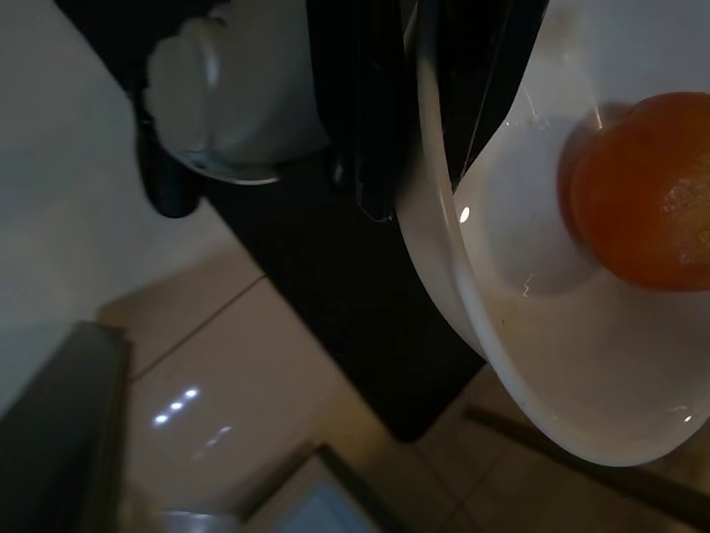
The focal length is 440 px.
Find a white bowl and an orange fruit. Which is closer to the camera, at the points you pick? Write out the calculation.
White bowl: at (514, 288), depth ~ 14.0 cm
Orange fruit: at (639, 183), depth ~ 11.4 cm
Depths: 11.4 < 14.0
Closer: orange fruit
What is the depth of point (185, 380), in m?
0.609
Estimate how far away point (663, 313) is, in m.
0.134
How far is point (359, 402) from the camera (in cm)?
75.9
